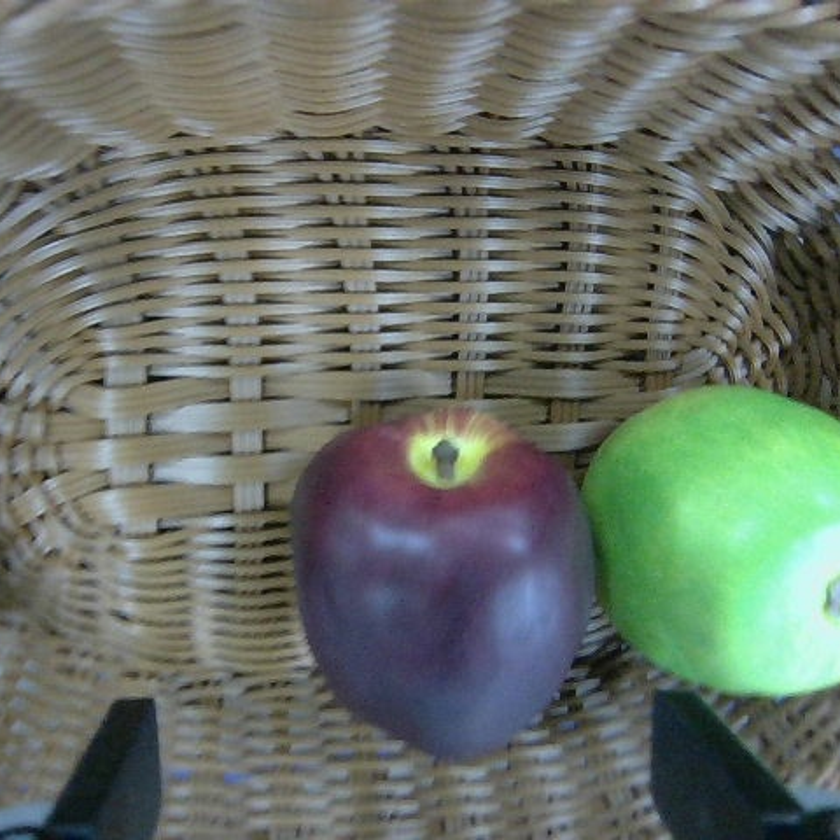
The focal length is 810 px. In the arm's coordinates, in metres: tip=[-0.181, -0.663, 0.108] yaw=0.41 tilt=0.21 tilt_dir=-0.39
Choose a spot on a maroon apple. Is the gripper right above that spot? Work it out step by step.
Maroon apple: at (440, 587)
Spot straight below the gripper: (373, 641)
Error right in the picture ≈ 0.015 m
Error up in the picture ≈ 0.014 m
Picture right, in the arm's axes = (cos(yaw), sin(yaw)) = (cos(0.41), sin(0.41)) = (0.917, 0.399)
Picture up, in the arm's axes = (-sin(yaw), cos(yaw)) = (-0.399, 0.917)
Move = error right × picture right + error up × picture up = 0.015 × (0.917, 0.399) + 0.014 × (-0.399, 0.917) = (0.008, 0.019) m
New position = tip + move = (-0.181, -0.663) + (0.008, 0.019) = (-0.173, -0.644) m
Distance to move = √(0.008² + 0.019²) = 0.021 m
Lined up (within 0.02 m)? 0.021 ≥ 0.02, so no
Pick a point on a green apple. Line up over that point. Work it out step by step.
Green apple: at (749, 532)
Spot straight below the gripper: (373, 641)
Error right in the picture ≈ 0.093 m
Error up in the picture ≈ 0.020 m
Picture right, in the arm's axes = (cos(yaw), sin(yaw)) = (cos(0.41), sin(0.41)) = (0.917, 0.399)
Picture up, in the arm's axes = (-sin(yaw), cos(yaw)) = (-0.399, 0.917)
Move = error right × picture right + error up × picture up = 0.093 × (0.917, 0.399) + 0.020 × (-0.399, 0.917) = (0.077, 0.055) m
New position = tip + move = (-0.181, -0.663) + (0.077, 0.055) = (-0.104, -0.608) m
Distance to move = √(0.077² + 0.055²) = 0.095 m
Lined up to begin with (within 0.02 m)? 0.095 ≥ 0.02, so no
